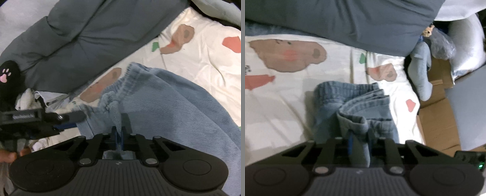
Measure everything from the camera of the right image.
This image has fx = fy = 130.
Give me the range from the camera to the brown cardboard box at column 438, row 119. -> I'd say 627 mm.
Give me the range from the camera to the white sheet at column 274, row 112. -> I'd say 173 mm.
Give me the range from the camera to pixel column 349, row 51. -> I'd say 395 mm.
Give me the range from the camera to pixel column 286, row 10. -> I'd say 191 mm.
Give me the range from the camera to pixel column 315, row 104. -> I'd say 242 mm.
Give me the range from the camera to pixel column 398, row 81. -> I'd say 486 mm.
